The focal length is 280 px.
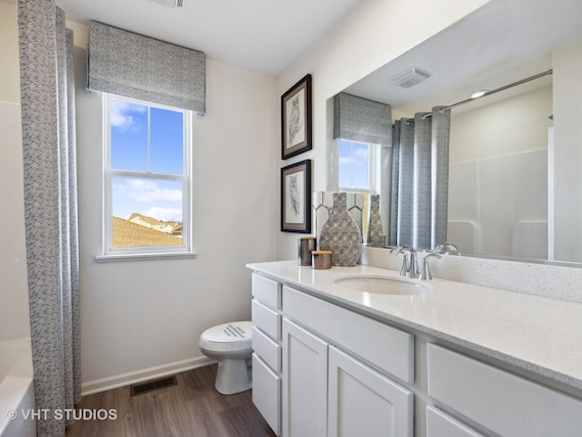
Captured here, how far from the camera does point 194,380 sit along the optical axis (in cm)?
211

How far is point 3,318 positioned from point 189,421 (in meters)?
1.36

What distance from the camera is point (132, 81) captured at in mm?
2018

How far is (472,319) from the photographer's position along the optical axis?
0.76 m

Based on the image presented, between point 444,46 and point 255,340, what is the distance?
1.80 m

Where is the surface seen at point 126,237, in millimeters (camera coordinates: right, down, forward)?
(-1220, 144, 2153)

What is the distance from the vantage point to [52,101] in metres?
1.47

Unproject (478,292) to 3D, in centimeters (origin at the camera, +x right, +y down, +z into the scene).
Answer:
(70, 27, 104)

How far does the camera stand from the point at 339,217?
1724 millimetres

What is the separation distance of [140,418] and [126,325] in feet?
2.04

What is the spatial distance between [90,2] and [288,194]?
1.76 m

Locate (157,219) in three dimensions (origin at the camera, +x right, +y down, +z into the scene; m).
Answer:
(-1.05, 0.01, 2.26)

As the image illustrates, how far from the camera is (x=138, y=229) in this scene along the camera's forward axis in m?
2.20

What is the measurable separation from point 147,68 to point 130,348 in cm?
201

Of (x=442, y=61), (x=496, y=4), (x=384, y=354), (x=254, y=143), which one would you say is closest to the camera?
(x=384, y=354)

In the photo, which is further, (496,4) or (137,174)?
(137,174)

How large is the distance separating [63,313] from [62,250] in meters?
0.36

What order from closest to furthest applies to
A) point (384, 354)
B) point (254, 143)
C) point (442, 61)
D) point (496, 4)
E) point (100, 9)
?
point (384, 354) < point (496, 4) < point (442, 61) < point (100, 9) < point (254, 143)

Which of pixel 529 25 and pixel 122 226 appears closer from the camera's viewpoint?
pixel 529 25

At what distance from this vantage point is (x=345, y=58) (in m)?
1.82

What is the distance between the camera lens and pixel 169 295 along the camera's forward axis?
221cm

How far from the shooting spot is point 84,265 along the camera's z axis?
6.43 ft

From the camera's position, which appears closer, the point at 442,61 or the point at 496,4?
the point at 496,4
